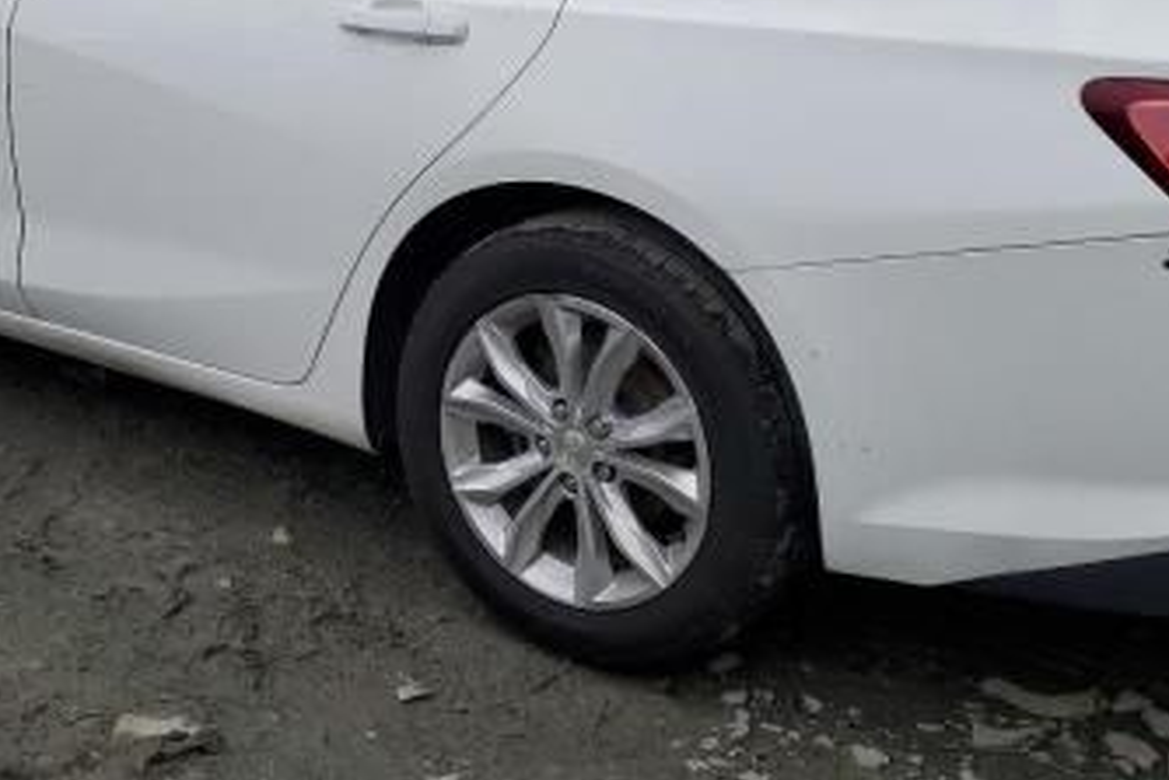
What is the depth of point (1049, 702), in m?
2.973
